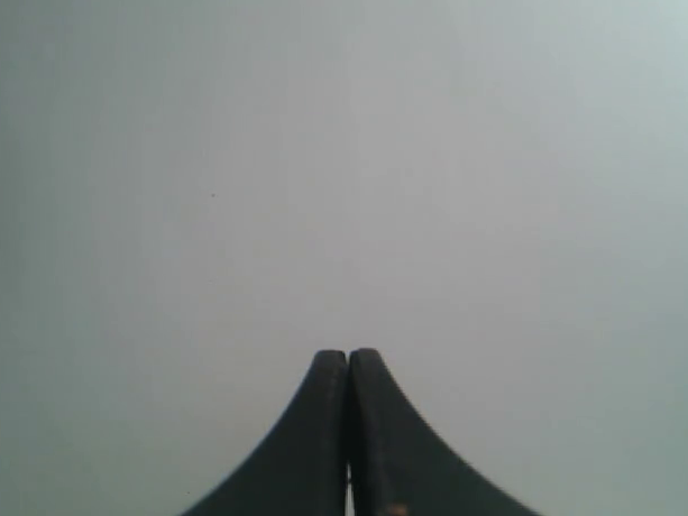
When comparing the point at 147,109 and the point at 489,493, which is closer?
the point at 489,493

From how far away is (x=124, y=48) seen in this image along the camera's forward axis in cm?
64.4

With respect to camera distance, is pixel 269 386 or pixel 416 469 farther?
pixel 269 386

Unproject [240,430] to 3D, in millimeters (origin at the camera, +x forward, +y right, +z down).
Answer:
(669, -123, 205)

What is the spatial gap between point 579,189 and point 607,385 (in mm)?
229

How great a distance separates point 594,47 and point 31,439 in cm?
80.7

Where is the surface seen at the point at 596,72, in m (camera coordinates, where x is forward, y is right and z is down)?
(0.638, 0.291, -0.214)

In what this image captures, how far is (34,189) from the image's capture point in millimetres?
663

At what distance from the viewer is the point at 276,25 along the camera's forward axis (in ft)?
2.100

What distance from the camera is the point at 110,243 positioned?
2.184ft

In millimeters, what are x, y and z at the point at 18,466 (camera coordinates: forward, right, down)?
(676, -390, 249)

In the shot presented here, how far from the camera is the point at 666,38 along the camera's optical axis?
634 mm

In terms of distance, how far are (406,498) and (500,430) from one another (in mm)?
639

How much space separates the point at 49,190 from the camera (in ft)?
2.173

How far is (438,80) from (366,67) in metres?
0.085

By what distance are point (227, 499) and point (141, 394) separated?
65.5 cm

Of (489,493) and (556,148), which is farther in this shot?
(556,148)

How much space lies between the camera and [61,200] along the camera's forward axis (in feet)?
2.175

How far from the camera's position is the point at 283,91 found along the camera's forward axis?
0.645 meters

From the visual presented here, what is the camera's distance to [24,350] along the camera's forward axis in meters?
0.673

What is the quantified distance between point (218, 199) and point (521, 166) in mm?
359
